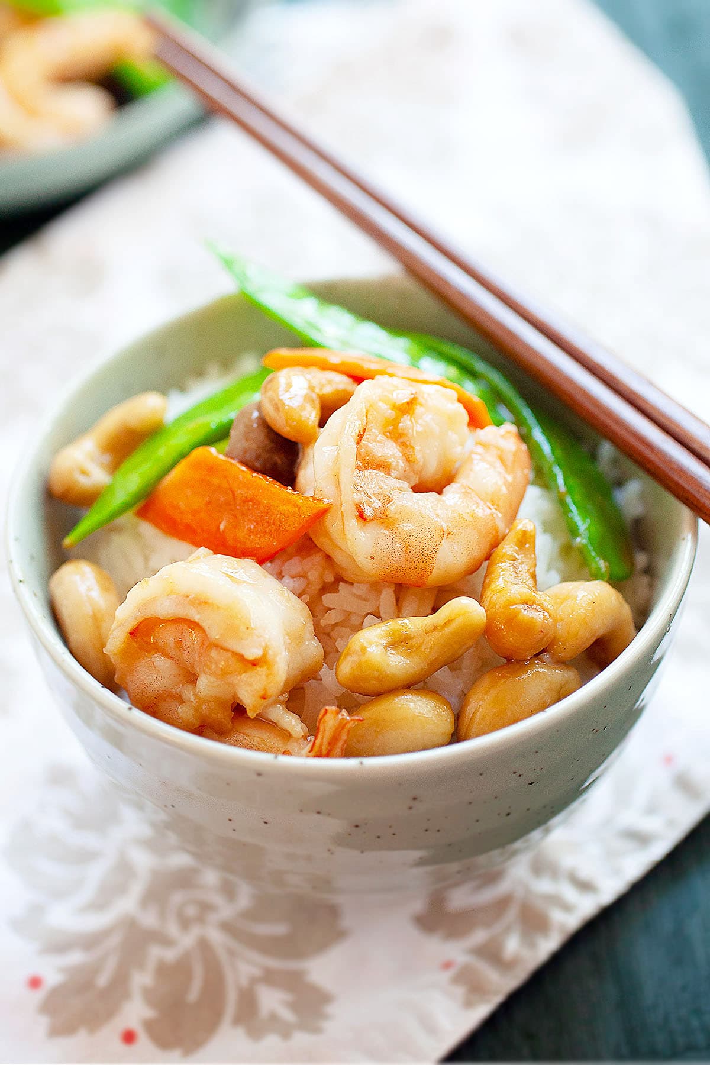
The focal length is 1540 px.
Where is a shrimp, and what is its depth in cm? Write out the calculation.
Position in the image: (411, 484)
Endpoints: (298, 470), (522, 497)
Apparent size = √((522 - 298)² + (497 - 470)²) = 226 px
Actual size ≈ 3.6 cm
Depth = focal length · actual size / apparent size = 1540 · 3.6 / 226 = 24.5 cm
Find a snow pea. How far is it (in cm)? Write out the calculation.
Position in the image: (473, 376)
Endpoints: (211, 245), (632, 552)
Apparent size = √((632 - 211)² + (552 - 245)²) = 521 px
Actual size ≈ 9.8 cm
Depth = focal length · actual size / apparent size = 1540 · 9.8 / 521 = 29.0 cm
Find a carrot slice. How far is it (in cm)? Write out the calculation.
Position in the image: (373, 371)
Endpoints: (277, 347), (483, 403)
Apparent size = √((483 - 277)² + (403 - 347)²) = 213 px
Actual size ≈ 3.7 cm
Depth = focal length · actual size / apparent size = 1540 · 3.7 / 213 = 26.8 cm
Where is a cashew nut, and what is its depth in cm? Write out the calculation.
Position in the image: (409, 648)
Endpoints: (338, 678), (484, 616)
Apparent size = √((484 - 338)² + (678 - 616)²) = 159 px
Actual size ≈ 2.5 cm
Depth = focal length · actual size / apparent size = 1540 · 2.5 / 159 = 24.2 cm
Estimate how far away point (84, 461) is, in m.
0.279
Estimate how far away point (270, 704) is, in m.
0.237
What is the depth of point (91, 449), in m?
0.281
